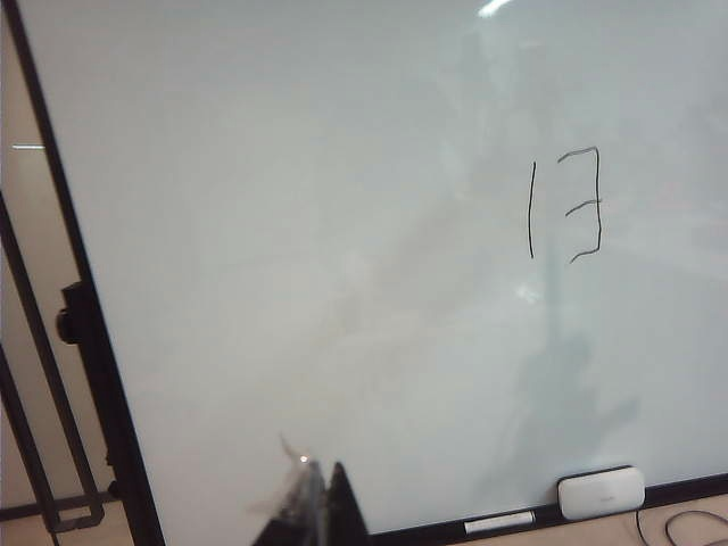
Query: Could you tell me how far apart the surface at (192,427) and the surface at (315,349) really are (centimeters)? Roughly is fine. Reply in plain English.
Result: The estimated distance from the surface at (315,349) to the surface at (192,427) is 21 cm.
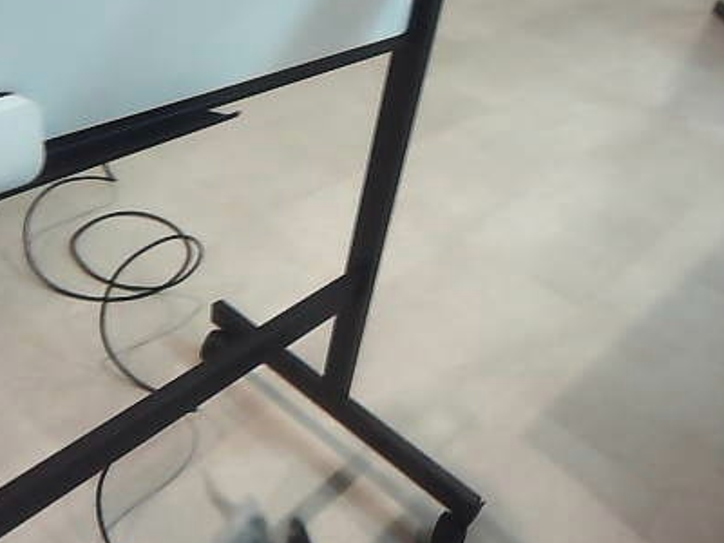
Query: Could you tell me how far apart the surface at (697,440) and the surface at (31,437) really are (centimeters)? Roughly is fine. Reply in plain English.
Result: The estimated distance from the surface at (31,437) to the surface at (697,440) is 106 cm.
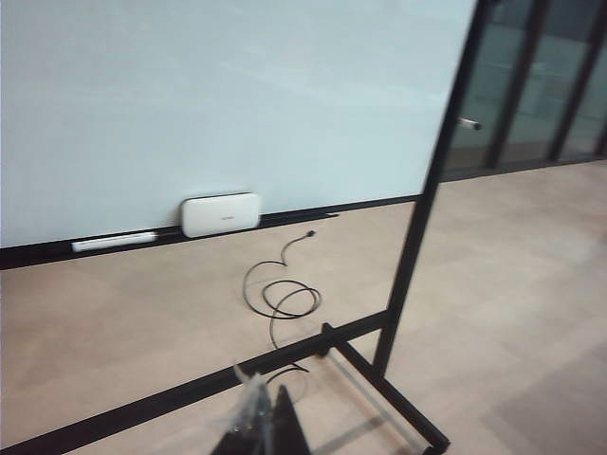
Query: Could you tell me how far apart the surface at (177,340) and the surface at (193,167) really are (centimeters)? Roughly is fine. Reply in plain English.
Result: The estimated distance from the surface at (193,167) to the surface at (177,340) is 95 cm.
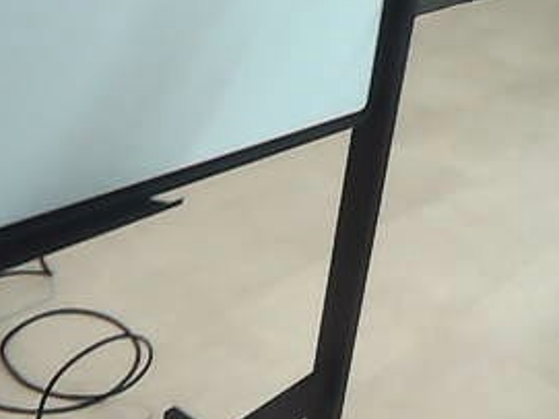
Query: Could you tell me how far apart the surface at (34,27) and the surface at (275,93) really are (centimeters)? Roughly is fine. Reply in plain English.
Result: The estimated distance from the surface at (275,93) to the surface at (34,27) is 25 cm.
